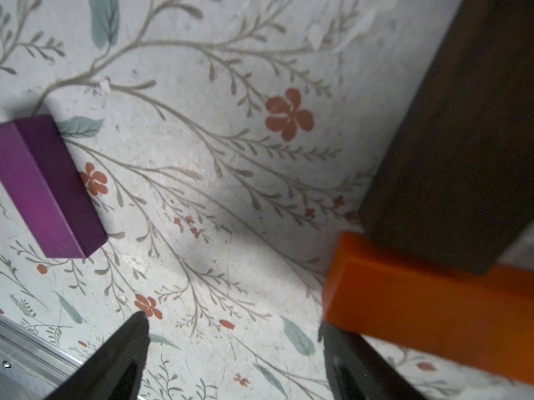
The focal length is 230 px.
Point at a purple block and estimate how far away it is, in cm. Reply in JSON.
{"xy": [22, 146], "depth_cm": 8.5}
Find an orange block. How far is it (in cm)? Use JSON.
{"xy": [491, 321], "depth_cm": 6.3}
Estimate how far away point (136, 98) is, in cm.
8.0
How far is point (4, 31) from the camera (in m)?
0.08
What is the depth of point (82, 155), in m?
0.10
